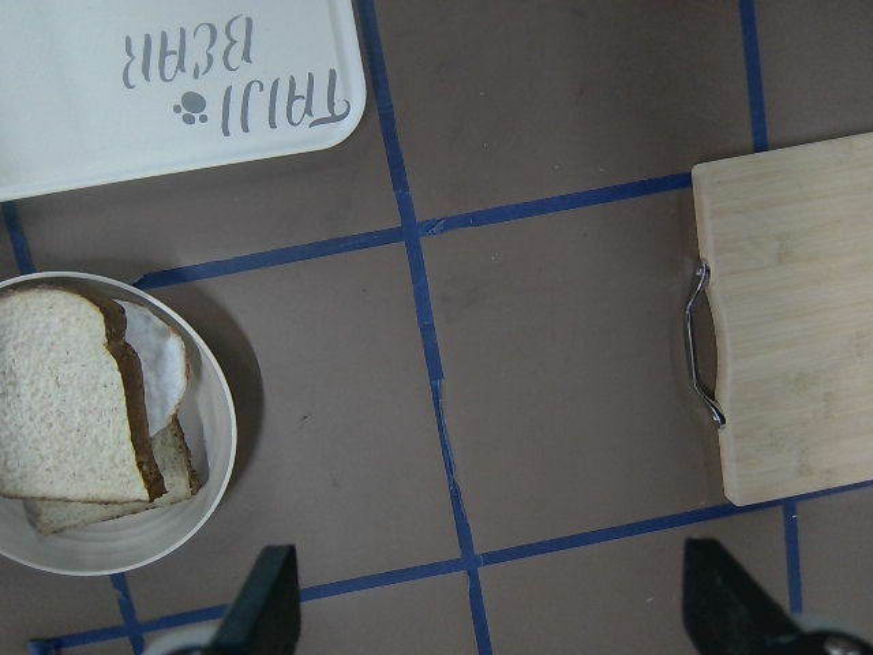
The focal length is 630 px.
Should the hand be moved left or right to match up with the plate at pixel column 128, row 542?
Left.
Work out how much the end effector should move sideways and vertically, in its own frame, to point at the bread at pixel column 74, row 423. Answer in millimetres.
Left: 233 millimetres, then down: 25 millimetres.
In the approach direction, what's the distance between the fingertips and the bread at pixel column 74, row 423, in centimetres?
~22.0 centimetres.
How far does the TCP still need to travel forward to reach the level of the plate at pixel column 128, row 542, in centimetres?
~25.2 centimetres.
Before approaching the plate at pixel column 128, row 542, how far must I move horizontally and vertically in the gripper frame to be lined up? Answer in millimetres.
Left: 221 millimetres, then down: 115 millimetres.
